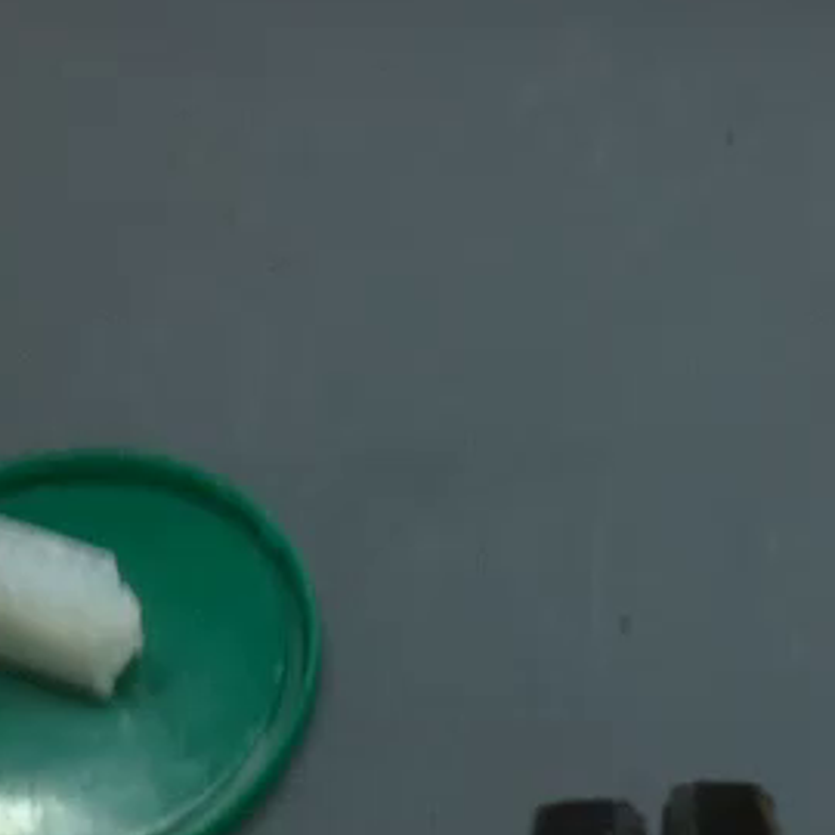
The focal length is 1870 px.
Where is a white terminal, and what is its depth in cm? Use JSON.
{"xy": [44, 604], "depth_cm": 29.5}
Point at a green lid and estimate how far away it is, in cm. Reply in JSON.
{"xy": [193, 749], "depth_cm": 29.5}
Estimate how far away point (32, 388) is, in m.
0.35
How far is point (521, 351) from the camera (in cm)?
35.3
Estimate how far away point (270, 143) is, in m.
0.39
